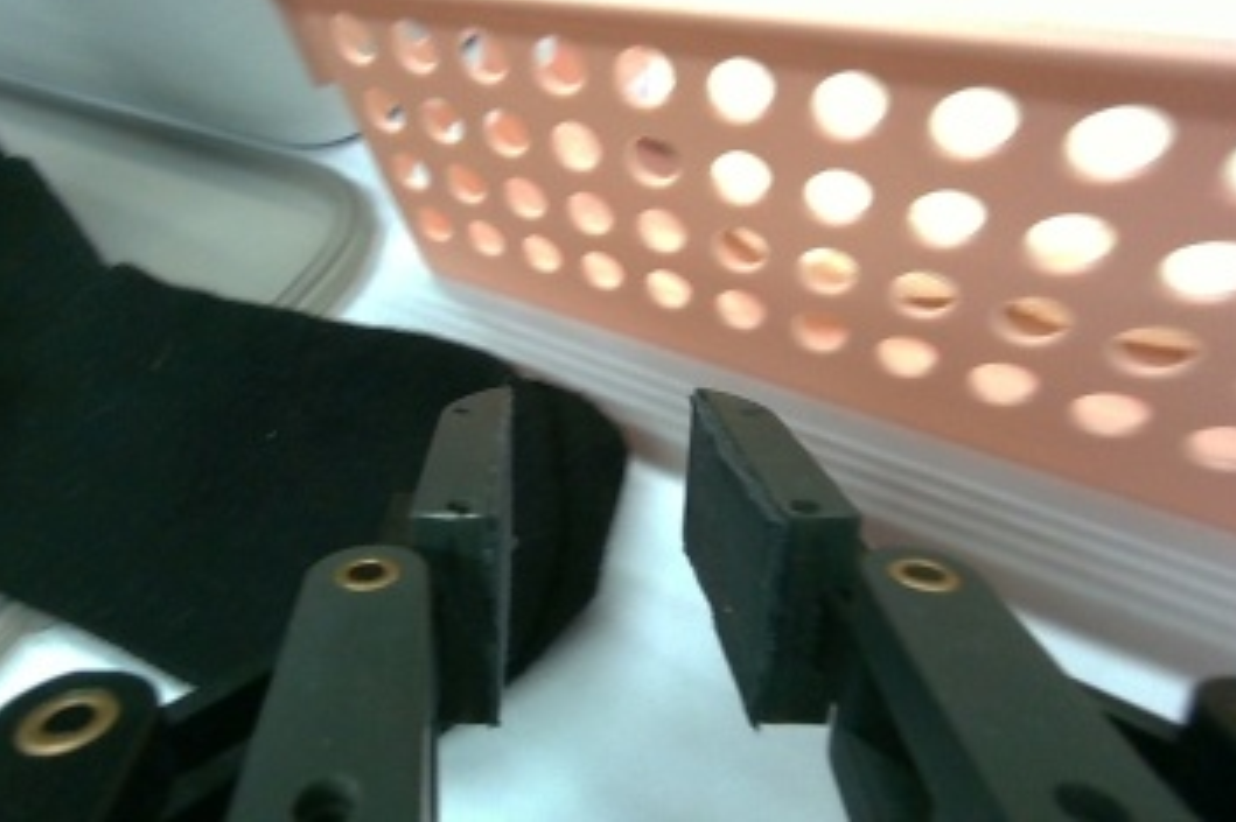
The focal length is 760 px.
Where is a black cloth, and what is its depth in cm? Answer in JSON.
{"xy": [120, 438], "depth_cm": 17.9}
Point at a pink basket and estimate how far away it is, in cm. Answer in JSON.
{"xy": [940, 218], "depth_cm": 10.5}
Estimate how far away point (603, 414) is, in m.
0.162
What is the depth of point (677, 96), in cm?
11.2
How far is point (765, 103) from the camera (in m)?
0.105
